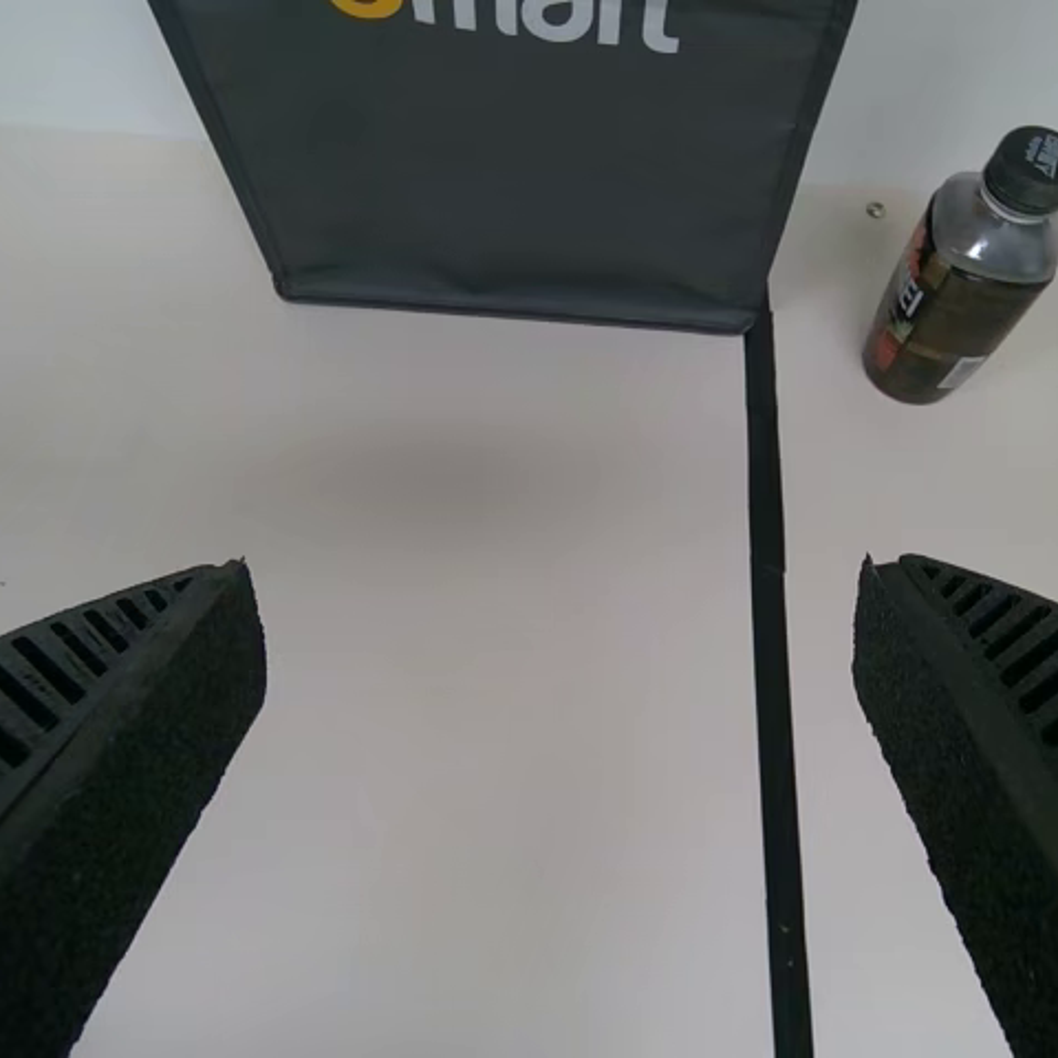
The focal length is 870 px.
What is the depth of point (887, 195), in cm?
60.6
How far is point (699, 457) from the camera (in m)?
0.502
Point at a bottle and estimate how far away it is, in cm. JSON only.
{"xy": [968, 276], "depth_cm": 43.1}
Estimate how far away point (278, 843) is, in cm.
39.8
